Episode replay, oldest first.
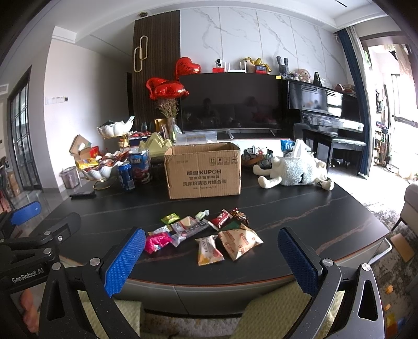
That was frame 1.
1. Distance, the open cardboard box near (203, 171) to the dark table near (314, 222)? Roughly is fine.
35 cm
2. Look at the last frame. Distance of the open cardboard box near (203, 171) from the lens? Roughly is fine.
48 cm
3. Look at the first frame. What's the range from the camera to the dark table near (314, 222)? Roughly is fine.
37 cm
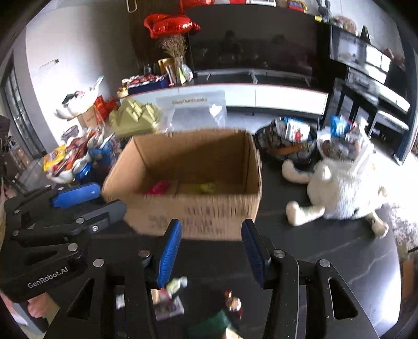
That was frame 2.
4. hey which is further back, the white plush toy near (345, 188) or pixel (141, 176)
Pixel (141, 176)
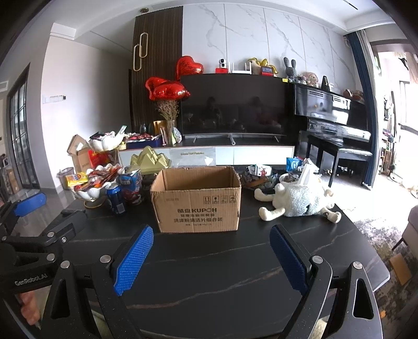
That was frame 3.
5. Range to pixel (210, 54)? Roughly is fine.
148 cm
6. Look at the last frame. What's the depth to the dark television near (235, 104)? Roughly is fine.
165 cm
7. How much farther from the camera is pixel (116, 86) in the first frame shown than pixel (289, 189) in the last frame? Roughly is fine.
229 cm
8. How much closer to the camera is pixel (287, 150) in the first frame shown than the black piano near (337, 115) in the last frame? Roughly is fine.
74 cm
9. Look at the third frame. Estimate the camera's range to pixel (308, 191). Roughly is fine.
48 cm
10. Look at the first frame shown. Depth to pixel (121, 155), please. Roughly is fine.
63 cm
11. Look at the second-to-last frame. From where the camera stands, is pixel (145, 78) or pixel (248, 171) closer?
Pixel (248, 171)
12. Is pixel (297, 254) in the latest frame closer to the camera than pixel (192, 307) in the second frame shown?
Yes
